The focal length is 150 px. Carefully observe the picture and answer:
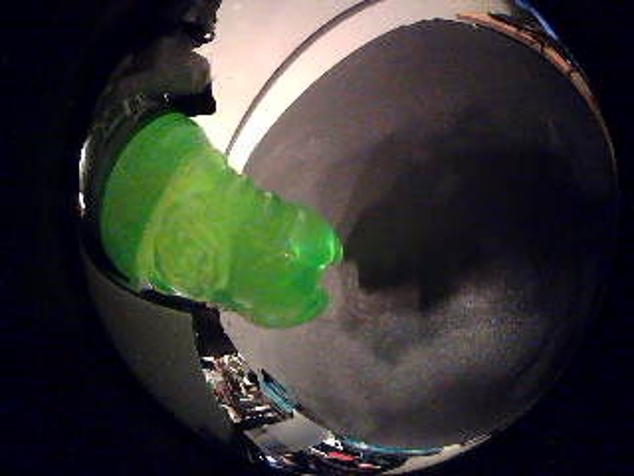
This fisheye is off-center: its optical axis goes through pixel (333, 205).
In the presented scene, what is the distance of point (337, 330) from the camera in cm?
11.0

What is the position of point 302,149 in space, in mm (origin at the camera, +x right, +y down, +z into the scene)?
(-75, -104, 289)

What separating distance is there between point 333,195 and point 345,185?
1.9 cm

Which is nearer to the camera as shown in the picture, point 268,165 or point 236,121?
point 268,165

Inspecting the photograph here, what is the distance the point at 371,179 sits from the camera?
0.152 metres

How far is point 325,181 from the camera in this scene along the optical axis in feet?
0.646

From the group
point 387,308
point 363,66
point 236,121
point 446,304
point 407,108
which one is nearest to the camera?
point 446,304

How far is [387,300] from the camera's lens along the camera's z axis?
9.7 cm

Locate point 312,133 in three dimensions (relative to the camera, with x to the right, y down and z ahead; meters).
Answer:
(-0.056, -0.140, 0.294)

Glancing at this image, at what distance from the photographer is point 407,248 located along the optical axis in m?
0.105

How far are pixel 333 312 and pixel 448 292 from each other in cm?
10.0

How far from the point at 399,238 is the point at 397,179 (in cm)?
5.4

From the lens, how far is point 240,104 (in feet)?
1.883

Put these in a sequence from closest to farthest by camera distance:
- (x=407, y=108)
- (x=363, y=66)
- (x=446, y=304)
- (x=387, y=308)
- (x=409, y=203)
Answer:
1. (x=446, y=304)
2. (x=387, y=308)
3. (x=409, y=203)
4. (x=407, y=108)
5. (x=363, y=66)

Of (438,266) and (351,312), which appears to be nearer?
(438,266)

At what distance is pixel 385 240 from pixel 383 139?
11.3 centimetres

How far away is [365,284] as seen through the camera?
0.371 feet

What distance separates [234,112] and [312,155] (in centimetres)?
71.3

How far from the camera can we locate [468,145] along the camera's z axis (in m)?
0.098

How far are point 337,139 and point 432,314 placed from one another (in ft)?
0.773

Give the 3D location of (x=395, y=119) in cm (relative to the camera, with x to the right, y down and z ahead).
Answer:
(6.9, -9.9, 16.3)

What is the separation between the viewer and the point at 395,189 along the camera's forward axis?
0.428 ft

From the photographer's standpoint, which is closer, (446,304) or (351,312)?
(446,304)
